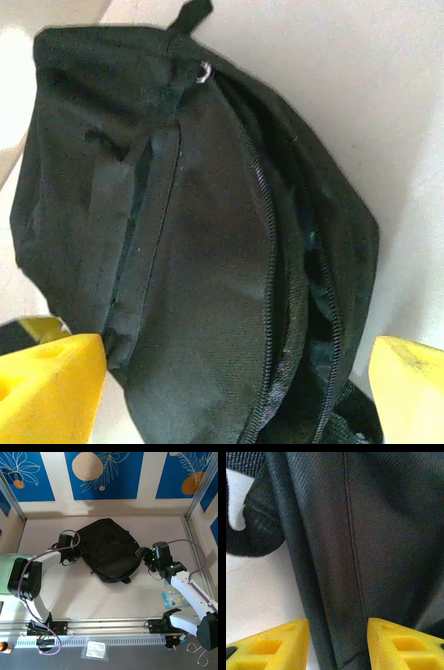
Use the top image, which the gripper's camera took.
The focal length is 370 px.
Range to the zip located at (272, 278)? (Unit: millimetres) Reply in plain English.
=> Measured from the camera, the zip located at (272, 278) is 152 millimetres away.
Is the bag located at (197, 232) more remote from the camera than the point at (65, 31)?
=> no
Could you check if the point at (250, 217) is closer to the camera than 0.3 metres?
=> yes
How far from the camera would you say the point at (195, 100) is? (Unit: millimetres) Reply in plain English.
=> The distance between the lens and the point at (195, 100) is 223 millimetres.
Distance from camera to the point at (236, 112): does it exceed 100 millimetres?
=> yes
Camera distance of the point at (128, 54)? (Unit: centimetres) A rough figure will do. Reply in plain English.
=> The z-distance from the camera to the point at (128, 54) is 27 centimetres.
